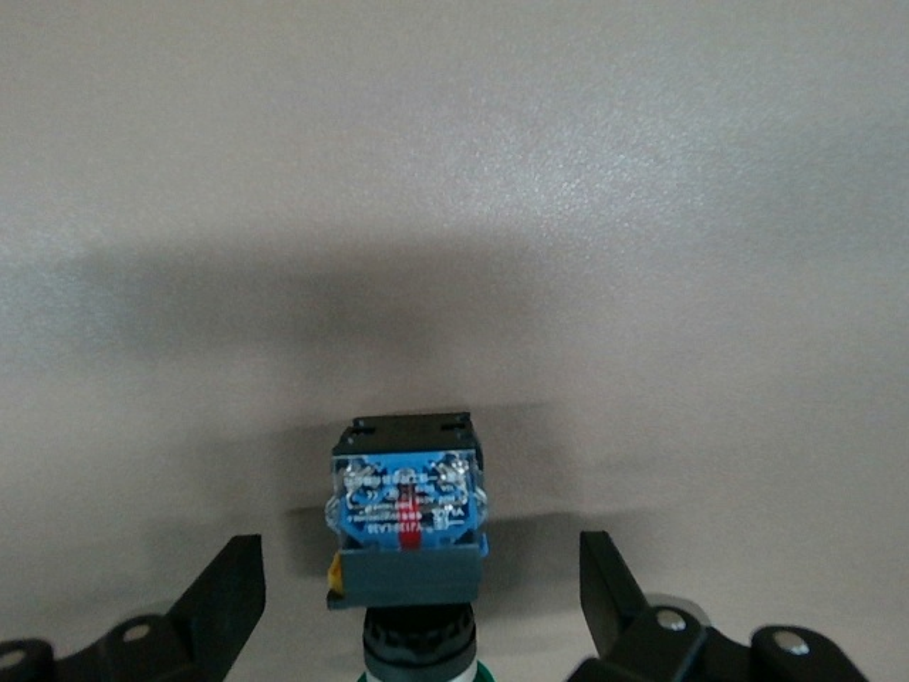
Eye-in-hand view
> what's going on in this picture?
a small blue and dark grey device with a round black collar sits on a plain greyish surface between two black gripper fingers.
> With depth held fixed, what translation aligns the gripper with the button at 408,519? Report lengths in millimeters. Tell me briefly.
Just 1 millimeter to the left and 24 millimeters up.
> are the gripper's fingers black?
yes, both of the gripper's fingers are black.
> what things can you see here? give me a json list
["small blue and dark grey device with a black round collar", "left black gripper finger", "right black gripper finger", "plain greyish surface"]
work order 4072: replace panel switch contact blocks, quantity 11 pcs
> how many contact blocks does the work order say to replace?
the work order says to replace 11 pcs.
